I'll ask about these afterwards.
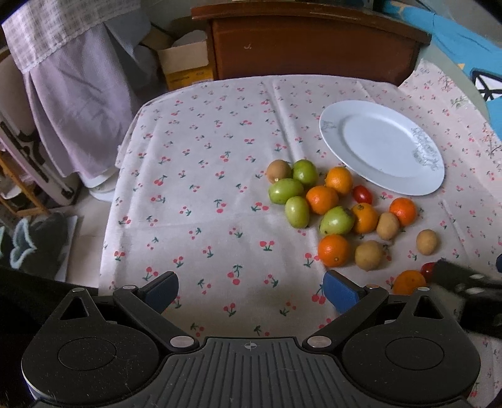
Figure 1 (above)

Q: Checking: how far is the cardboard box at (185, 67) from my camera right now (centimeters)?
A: The estimated depth of the cardboard box at (185, 67) from the camera is 48.2cm.
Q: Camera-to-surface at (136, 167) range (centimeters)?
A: The estimated depth of the surface at (136, 167) from the camera is 28.7cm.
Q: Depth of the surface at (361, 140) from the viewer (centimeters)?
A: From where the picture was taken, the surface at (361, 140) is about 29.4cm away.
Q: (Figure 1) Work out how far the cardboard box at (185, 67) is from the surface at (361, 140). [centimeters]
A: The Euclidean distance from the cardboard box at (185, 67) to the surface at (361, 140) measures 45.6cm.
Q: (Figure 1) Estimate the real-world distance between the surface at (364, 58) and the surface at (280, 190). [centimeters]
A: Between the surface at (364, 58) and the surface at (280, 190), the distance is 39.1cm.
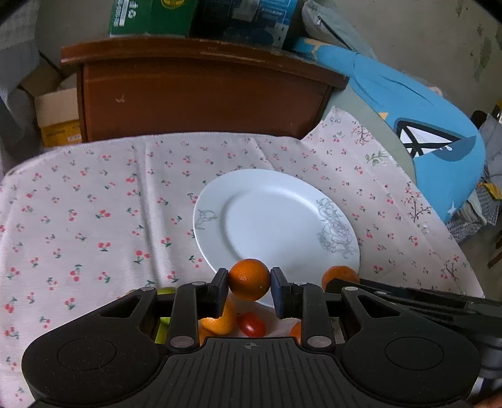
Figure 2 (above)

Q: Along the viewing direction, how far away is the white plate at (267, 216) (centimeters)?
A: Seen from the camera, the white plate at (267, 216) lies at a depth of 28.3cm.
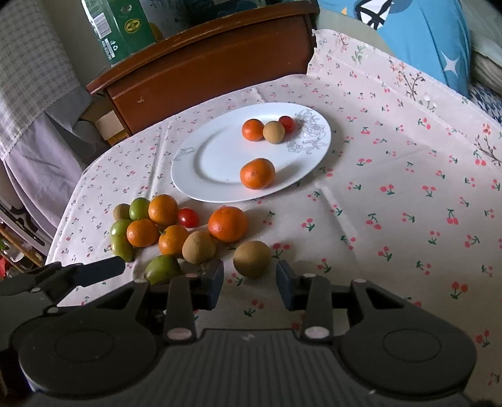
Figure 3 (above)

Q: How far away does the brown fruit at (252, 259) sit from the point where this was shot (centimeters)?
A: By my estimate, the brown fruit at (252, 259) is 16.2cm from the camera.
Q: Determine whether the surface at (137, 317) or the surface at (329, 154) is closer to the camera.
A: Of the surface at (329, 154) and the surface at (137, 317), the one nearer the lens is the surface at (137, 317).
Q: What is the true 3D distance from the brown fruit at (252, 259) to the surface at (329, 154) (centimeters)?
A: The distance from the brown fruit at (252, 259) to the surface at (329, 154) is 15.4cm.
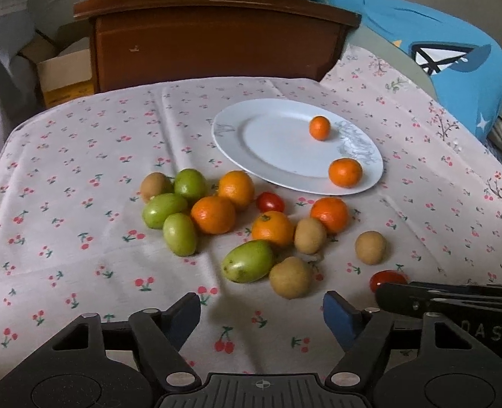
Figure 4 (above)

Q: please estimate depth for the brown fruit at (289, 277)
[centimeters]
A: The estimated depth of the brown fruit at (289, 277) from the camera is 17.1cm.
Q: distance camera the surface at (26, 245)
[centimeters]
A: Looking through the camera, the surface at (26, 245) is about 18.1cm away.
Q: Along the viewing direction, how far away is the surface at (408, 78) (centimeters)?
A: In camera coordinates, the surface at (408, 78) has a depth of 36.0cm.
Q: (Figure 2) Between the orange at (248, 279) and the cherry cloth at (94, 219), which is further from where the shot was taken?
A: When the cherry cloth at (94, 219) and the orange at (248, 279) are compared by camera distance, the farther is the cherry cloth.
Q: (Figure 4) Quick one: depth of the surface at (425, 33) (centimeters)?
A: The depth of the surface at (425, 33) is 30.9cm.
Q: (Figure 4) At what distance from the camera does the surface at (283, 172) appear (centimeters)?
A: The depth at the surface at (283, 172) is 26.9cm.
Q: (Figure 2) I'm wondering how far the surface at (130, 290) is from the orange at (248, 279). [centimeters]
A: The straight-line distance between the orange at (248, 279) and the surface at (130, 290) is 11.8cm.
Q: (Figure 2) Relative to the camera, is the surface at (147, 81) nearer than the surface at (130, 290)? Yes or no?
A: No
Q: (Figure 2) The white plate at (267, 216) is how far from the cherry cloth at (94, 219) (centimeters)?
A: The distance of the cherry cloth at (94, 219) from the white plate at (267, 216) is about 20.3cm.
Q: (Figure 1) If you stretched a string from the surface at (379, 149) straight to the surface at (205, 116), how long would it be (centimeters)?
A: Taking depth into account, the surface at (379, 149) and the surface at (205, 116) are 26.6cm apart.
